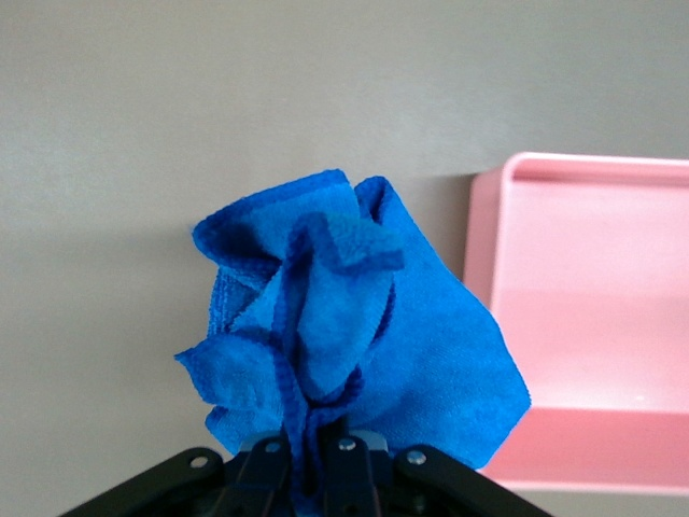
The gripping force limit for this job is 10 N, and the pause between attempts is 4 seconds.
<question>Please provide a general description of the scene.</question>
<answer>A black gripper holds a crumpled blue cloth above a plain greyish surface. To the right, a pink rectangular container with rounded corners is partly in view, and it appears empty.</answer>
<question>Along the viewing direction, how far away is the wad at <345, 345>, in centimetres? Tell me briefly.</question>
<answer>I'd estimate 12.5 centimetres.</answer>
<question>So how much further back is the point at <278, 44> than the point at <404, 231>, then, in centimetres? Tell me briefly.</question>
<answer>Approximately 19.1 centimetres.</answer>
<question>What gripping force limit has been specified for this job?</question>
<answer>The specified gripping force limit is 10 N.</answer>
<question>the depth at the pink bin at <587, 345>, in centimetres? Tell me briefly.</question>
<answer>That's 38.8 centimetres.</answer>
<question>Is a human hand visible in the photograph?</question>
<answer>No, a human hand is not visible.</answer>
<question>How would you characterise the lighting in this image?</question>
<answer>Soft and fairly even.</answer>
